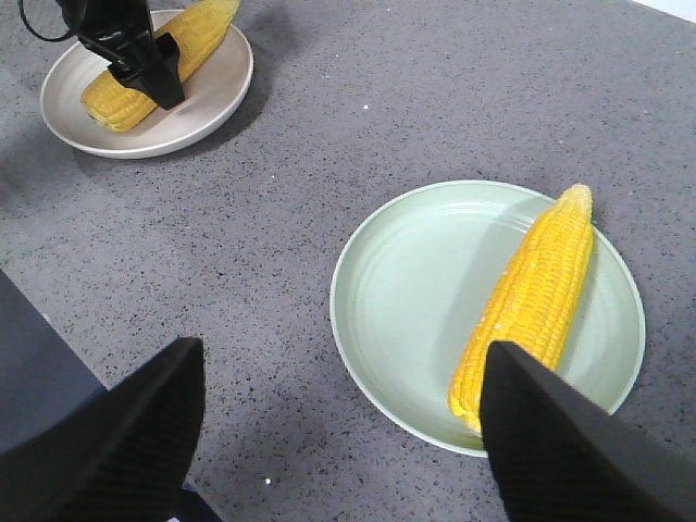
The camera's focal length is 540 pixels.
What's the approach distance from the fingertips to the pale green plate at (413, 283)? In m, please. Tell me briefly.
Roughly 0.238 meters ahead of the tips.
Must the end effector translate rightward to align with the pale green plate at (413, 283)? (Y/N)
Y
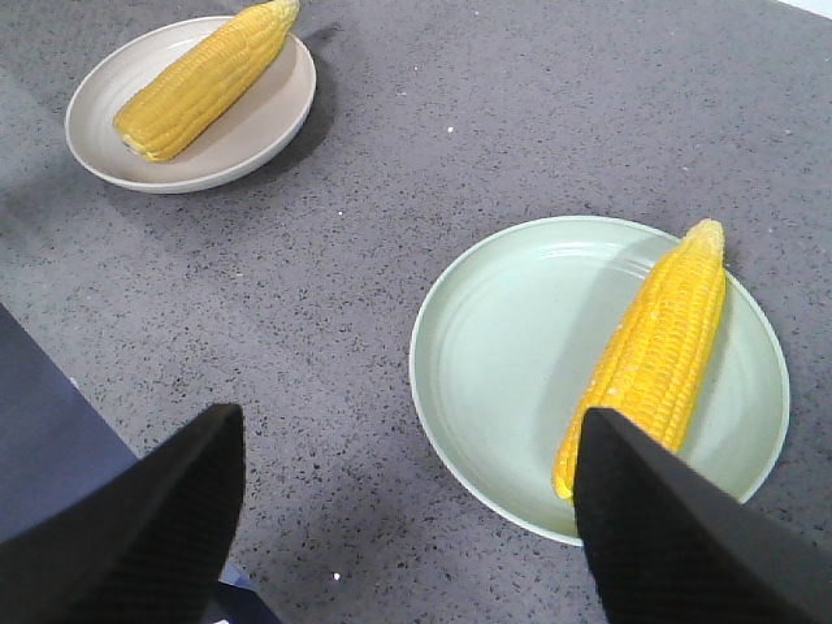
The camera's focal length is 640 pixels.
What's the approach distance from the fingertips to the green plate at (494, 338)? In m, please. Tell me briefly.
Roughly 0.238 meters ahead of the tips.
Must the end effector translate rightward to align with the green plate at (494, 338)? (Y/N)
Y
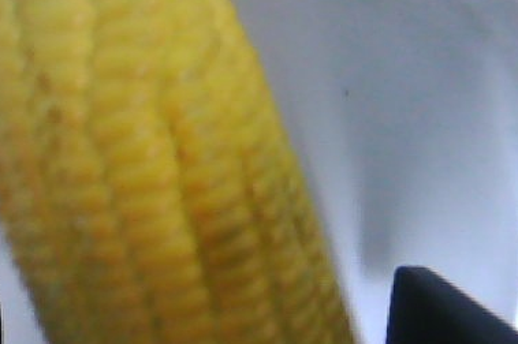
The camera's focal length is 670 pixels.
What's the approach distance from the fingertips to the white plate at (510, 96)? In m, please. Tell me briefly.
Roughly 0.018 meters ahead of the tips.
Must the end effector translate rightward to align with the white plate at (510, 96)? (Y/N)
Y
